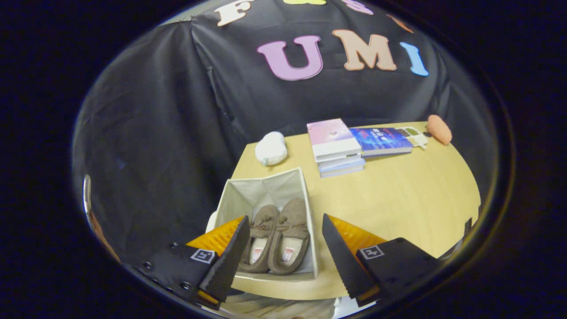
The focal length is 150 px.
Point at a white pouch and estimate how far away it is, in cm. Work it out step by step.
Location: (271, 148)
Endpoints: (255, 153), (285, 145)
Apparent size = √((285 - 255)² + (153 - 145)²) = 31 px
Physical size ≈ 13.2 cm
Depth = focal length × physical size / apparent size = 150 × 13.2 / 31 = 63.9 cm
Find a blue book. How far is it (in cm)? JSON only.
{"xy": [381, 141], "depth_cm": 47.7}
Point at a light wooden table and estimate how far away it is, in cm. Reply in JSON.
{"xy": [398, 195], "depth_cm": 34.7}
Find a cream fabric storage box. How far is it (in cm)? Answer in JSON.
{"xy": [266, 188], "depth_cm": 35.7}
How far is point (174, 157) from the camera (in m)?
0.468
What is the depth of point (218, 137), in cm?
76.6
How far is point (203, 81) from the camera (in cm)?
57.1
